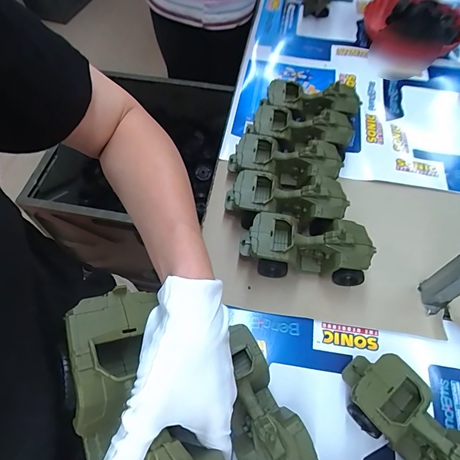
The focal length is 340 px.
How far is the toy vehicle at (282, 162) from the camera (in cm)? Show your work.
Opposite edges: (230, 156), (341, 167)
True size ≈ 19.7 cm
Size in pixels = √((341 − 230)² + (167 − 156)²) = 112 px
Distance = focal length × true size ÷ size in pixels = 340 × 19.7 ÷ 112 = 59.8 cm
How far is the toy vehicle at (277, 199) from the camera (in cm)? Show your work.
Opposite edges: (226, 194), (349, 205)
True size ≈ 20.2 cm
Size in pixels = √((349 − 226)² + (205 − 194)²) = 123 px
Distance = focal length × true size ÷ size in pixels = 340 × 20.2 ÷ 123 = 55.8 cm
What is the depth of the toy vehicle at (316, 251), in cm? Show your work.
Opposite edges: (240, 240), (372, 256)
True size ≈ 20.1 cm
Size in pixels = √((372 − 240)² + (256 − 240)²) = 133 px
Distance = focal length × true size ÷ size in pixels = 340 × 20.1 ÷ 133 = 51.4 cm
